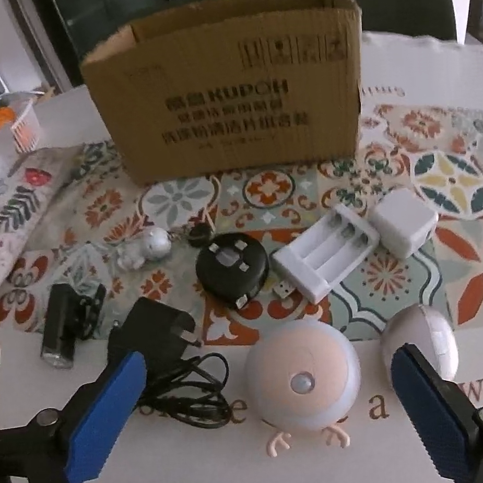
Comparing the charger at (x=328, y=258) with the cardboard box at (x=231, y=109), the longer one in reality is the cardboard box.
The displacement taking the charger at (x=328, y=258) to the round night light at (x=303, y=383), expressed in the camera's left/right, up/down and forward/back, is 26mm to the left, 70mm down and 70mm back.
If the round night light at (x=303, y=383) were picked up and set down at the adapter at (x=153, y=328), it would have traveled across the image to the left.
Vertical direction of the adapter at (x=153, y=328) from the cardboard box at (x=231, y=109) in the frame: down
To reach the charger at (x=328, y=258), the cardboard box at (x=231, y=109) would have to move horizontally in the image, toward the right.
Pushing the cardboard box at (x=231, y=109) to the round night light at (x=303, y=383) moves it, in depth from the camera, closer
